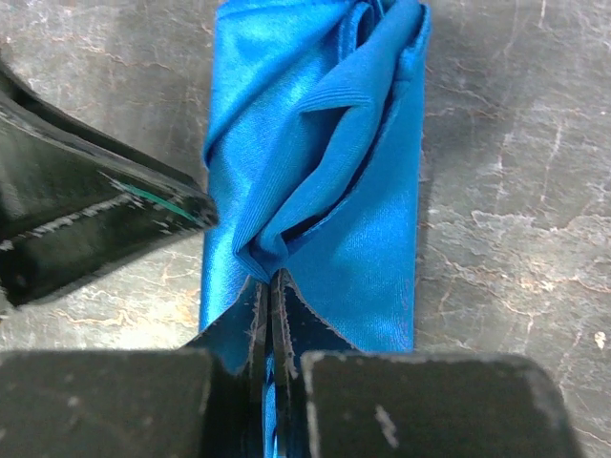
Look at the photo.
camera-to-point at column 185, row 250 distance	8.4 inches
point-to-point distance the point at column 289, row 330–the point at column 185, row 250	5.4 inches
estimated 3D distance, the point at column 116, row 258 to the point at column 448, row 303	5.1 inches
